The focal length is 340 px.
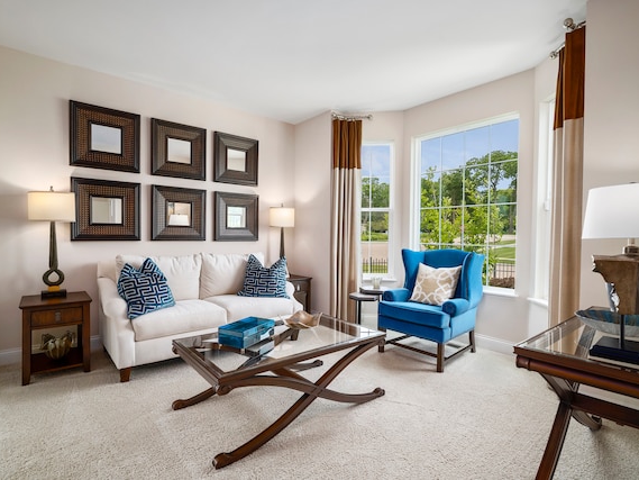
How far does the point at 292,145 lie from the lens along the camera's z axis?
4.84 metres

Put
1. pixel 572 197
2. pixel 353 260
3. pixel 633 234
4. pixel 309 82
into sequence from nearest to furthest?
pixel 633 234 → pixel 572 197 → pixel 309 82 → pixel 353 260

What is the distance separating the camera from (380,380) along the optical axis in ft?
8.98

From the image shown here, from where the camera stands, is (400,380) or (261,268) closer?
(400,380)

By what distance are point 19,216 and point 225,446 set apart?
271 cm

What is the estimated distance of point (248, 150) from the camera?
14.3 feet

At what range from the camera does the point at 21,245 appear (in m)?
2.93

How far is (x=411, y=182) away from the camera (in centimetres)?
428

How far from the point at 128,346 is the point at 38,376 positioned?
2.67 ft

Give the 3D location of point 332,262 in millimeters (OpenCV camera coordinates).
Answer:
(165, 278, 4238)

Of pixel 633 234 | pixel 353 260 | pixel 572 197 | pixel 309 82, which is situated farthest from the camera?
pixel 353 260

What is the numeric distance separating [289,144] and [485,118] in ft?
8.16

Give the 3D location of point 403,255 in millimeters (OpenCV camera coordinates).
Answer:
(935, 174, 3803)

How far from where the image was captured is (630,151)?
215 cm

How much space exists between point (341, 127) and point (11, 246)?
141 inches

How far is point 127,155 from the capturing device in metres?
3.43

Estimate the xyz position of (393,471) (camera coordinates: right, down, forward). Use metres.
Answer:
(0.36, 1.13, 1.67)

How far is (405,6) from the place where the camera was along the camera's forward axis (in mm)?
2329

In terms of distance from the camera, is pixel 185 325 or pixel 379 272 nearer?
pixel 185 325

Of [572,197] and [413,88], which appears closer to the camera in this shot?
[572,197]

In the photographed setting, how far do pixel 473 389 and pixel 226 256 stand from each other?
106 inches

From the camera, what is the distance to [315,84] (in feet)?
11.8

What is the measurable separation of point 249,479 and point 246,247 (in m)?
3.03
